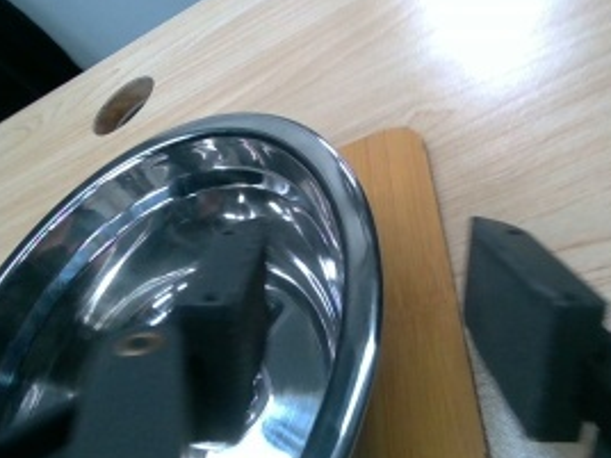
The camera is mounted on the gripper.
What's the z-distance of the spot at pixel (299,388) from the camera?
The distance from the camera to the spot at pixel (299,388) is 12.3 cm.
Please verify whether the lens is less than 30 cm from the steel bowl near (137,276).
Yes
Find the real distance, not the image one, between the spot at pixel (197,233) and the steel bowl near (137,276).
The straight-line distance between the spot at pixel (197,233) and the steel bowl near (137,276) is 2.8 cm.
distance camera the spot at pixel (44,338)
The distance from the camera to the spot at pixel (44,338) is 17.8 cm.
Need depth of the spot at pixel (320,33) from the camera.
From the viewpoint of this photo, the spot at pixel (320,33) is 24.6 cm away.
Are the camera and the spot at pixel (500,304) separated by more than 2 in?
Yes
